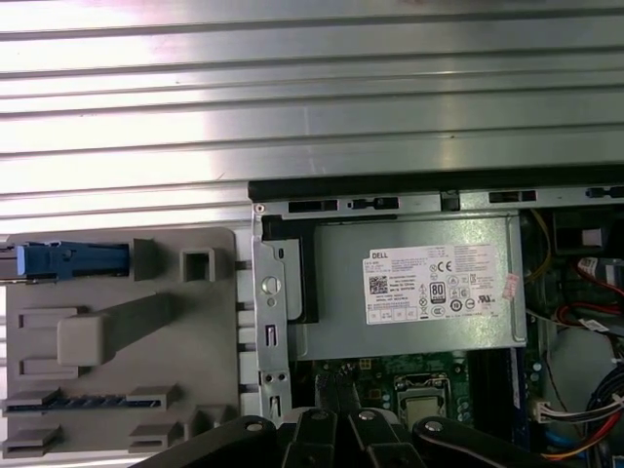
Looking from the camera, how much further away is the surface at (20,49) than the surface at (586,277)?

0.067 meters

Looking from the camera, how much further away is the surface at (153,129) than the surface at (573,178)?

0.164 meters

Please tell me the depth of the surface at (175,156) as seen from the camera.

0.378 meters

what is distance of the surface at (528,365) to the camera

0.356 meters

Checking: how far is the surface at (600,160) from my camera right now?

0.386 meters

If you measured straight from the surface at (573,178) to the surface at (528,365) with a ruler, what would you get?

0.215 meters

